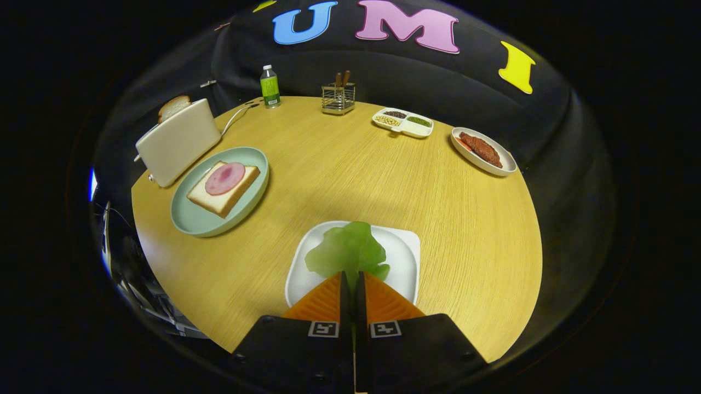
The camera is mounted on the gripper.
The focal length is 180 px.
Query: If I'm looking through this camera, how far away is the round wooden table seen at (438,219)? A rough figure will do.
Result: approximately 24 cm
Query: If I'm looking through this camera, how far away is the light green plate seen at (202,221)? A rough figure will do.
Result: approximately 20 cm
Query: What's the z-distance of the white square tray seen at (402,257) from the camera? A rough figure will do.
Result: approximately 20 cm
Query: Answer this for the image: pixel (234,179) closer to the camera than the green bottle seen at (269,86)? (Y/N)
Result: Y
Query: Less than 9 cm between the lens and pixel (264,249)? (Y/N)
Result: N
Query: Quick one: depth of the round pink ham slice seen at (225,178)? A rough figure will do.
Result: approximately 24 cm
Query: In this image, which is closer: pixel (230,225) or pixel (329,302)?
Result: pixel (329,302)
